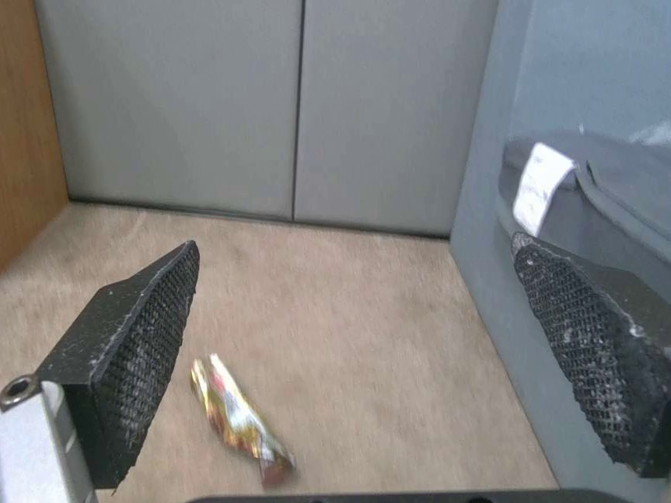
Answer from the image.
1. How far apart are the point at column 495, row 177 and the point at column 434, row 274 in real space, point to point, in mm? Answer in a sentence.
The distance is about 219mm.
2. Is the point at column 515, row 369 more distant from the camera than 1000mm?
no
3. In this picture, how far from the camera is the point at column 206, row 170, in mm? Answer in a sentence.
It's roughly 879mm from the lens.
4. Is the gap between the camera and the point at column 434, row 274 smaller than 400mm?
no
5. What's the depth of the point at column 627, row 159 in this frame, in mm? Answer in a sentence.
I'd say 480mm.
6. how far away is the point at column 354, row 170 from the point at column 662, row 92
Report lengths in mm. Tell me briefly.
Close to 542mm.
